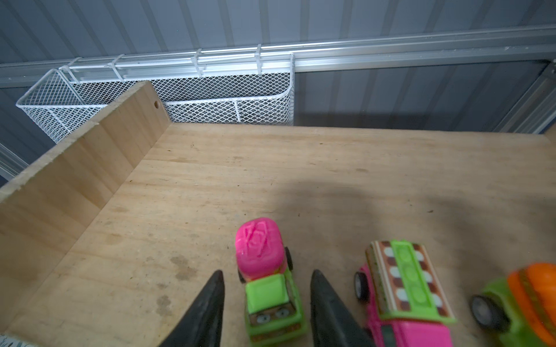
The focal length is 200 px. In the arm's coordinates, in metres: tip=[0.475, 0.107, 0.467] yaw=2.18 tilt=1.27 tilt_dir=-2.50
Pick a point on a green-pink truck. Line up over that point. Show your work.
Green-pink truck: pixel (268, 285)
Going straight down, the gripper lands at: (265, 279)
Error right in the picture: about 0.001 m
Error up in the picture: about -0.003 m
Picture right, in the arm's axes = (cos(yaw), sin(yaw)) = (cos(2.18), sin(2.18)) = (-0.572, 0.820)
Picture up, in the arm's axes = (-sin(yaw), cos(yaw)) = (-0.820, -0.572)
Move = error right * picture right + error up * picture up = 0.001 * (-0.572, 0.820) + (-0.003) * (-0.820, -0.572) = (0.002, 0.003) m
Goal = tip + move = (0.475, 0.107) + (0.002, 0.003) = (0.477, 0.110) m
Distance to move = sqrt(0.002^2 + 0.003^2) = 0.004 m
Lined up to begin with (within 0.02 m)? 0.004 < 0.02, so yes
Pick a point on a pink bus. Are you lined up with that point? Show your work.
Pink bus: pixel (405, 300)
Going straight down, the gripper lands at: (265, 279)
Error right in the picture: about 0.057 m
Error up in the picture: about -0.012 m
Picture right, in the arm's axes = (cos(yaw), sin(yaw)) = (cos(2.18), sin(2.18)) = (-0.572, 0.820)
Picture up, in the arm's axes = (-sin(yaw), cos(yaw)) = (-0.820, -0.572)
Move = error right * picture right + error up * picture up = 0.057 * (-0.572, 0.820) + (-0.012) * (-0.820, -0.572) = (-0.023, 0.054) m
Goal = tip + move = (0.475, 0.107) + (-0.023, 0.054) = (0.452, 0.161) m
Distance to move = sqrt((-0.023)^2 + 0.054^2) = 0.059 m
Lined up (within 0.02 m)? 0.059 >= 0.02, so no
